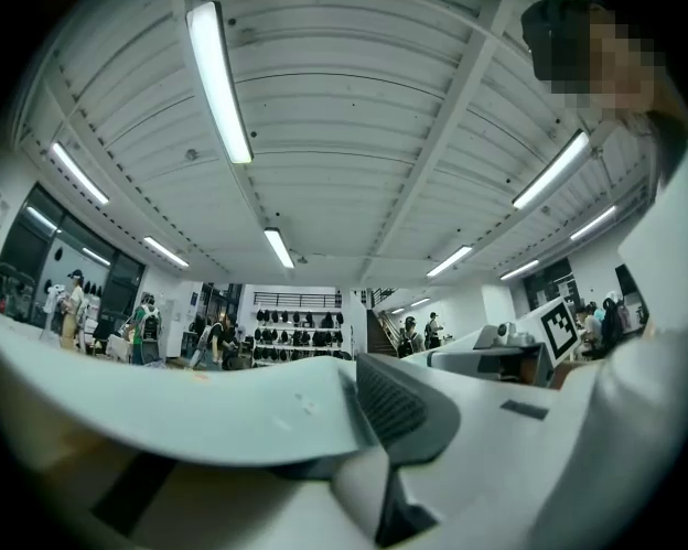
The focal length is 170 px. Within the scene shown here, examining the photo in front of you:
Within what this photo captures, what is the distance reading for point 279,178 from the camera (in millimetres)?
1689

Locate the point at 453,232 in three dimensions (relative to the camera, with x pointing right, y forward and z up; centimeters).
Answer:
(191.4, 255.0, 75.4)

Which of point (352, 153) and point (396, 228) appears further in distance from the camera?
point (396, 228)

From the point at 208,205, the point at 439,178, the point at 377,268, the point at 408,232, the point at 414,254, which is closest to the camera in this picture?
the point at 439,178

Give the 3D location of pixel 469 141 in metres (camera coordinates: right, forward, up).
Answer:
(1.237, 1.141, 1.323)

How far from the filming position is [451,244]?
2919 millimetres

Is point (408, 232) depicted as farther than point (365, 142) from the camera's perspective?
Yes

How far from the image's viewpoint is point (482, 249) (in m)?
2.670

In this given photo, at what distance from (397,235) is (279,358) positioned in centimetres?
341.7

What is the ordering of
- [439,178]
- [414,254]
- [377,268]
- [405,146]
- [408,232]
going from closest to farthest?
[405,146], [439,178], [408,232], [414,254], [377,268]

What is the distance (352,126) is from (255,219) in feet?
5.301

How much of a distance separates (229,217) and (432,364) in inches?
116.60

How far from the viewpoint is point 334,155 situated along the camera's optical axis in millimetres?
1470

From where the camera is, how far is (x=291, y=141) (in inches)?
50.99

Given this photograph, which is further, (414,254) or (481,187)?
(414,254)

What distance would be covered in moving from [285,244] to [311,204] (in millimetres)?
703

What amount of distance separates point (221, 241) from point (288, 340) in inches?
97.14

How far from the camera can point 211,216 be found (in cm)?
213.6

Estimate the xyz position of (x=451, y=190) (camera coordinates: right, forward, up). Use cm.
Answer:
(136.1, 175.9, 107.9)

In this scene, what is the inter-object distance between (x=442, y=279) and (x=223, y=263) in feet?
20.161

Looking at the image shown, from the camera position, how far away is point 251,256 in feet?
11.157

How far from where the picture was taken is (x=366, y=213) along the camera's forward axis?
90.14 inches

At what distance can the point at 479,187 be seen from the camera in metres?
1.641
